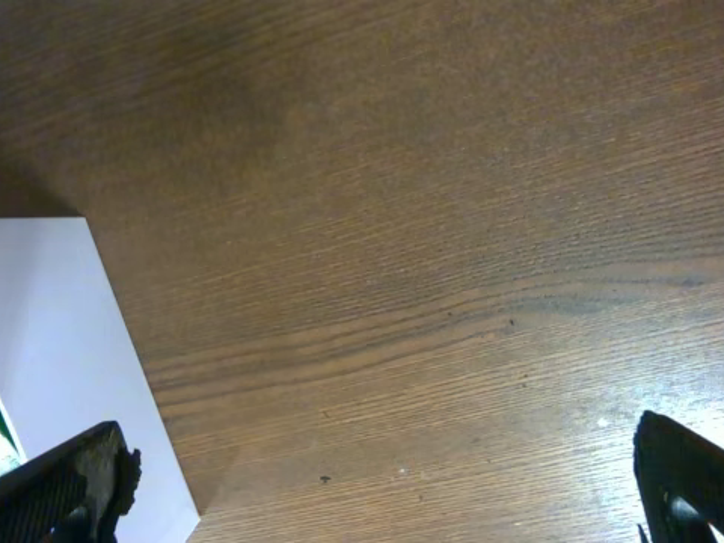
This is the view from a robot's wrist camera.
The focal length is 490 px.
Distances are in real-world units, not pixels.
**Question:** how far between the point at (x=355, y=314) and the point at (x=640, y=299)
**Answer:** 0.146 m.

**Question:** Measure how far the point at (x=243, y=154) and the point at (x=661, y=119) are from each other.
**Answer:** 0.210 m.

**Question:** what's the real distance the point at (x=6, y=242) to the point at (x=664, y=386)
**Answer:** 0.324 m.

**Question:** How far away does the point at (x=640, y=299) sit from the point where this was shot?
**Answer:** 0.246 m.

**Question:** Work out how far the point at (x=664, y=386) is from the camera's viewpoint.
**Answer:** 0.250 m.

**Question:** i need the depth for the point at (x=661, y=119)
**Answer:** 0.234 m.

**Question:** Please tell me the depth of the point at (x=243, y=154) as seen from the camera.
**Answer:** 0.260 m.

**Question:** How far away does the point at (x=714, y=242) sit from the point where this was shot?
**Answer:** 0.239 m.

